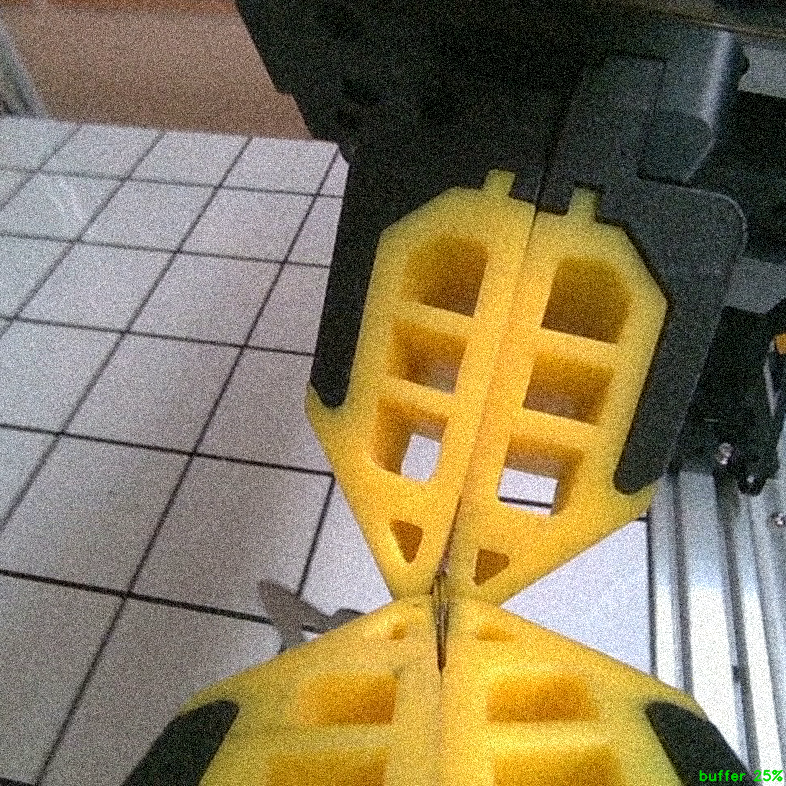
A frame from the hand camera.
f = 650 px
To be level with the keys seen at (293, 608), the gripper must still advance 207 mm.
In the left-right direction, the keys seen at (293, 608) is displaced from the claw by 78 mm to the left.
